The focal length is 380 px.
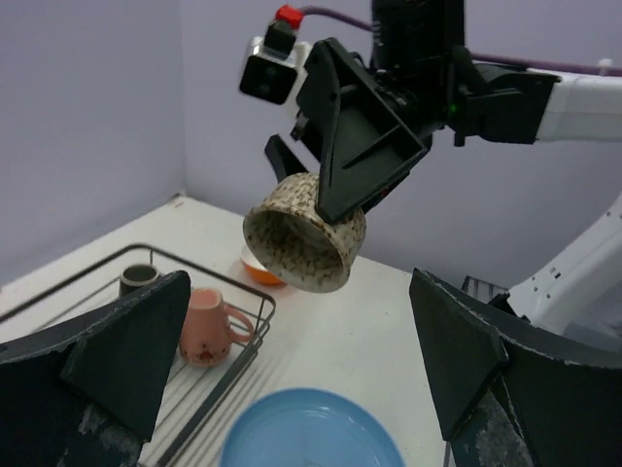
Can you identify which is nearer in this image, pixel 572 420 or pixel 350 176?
pixel 572 420

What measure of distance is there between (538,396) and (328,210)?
13.8 cm

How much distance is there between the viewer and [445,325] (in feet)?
0.384

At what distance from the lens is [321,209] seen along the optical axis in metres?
0.198

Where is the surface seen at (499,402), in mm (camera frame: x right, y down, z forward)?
(43, 39, 88)

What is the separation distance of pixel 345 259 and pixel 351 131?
80mm

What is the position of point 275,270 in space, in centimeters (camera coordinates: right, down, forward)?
(-2.7, 2.2, 24.8)

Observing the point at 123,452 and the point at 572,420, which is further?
the point at 123,452

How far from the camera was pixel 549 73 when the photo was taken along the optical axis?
30.5 cm

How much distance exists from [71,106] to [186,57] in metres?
0.303

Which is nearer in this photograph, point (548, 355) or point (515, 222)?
point (548, 355)

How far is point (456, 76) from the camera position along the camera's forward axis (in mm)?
307

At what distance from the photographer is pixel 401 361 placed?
58.2 centimetres

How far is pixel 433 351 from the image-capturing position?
128 millimetres

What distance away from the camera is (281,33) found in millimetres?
278

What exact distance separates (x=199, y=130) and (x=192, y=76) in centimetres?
12.4

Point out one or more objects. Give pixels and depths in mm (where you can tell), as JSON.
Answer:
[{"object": "rack", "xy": [233, 366], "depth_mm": 481}, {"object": "orange bowl", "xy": [262, 269]}, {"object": "pink cup", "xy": [206, 326], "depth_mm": 467}, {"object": "olive-grey cup", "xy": [139, 279]}]

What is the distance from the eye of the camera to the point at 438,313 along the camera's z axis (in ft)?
0.402
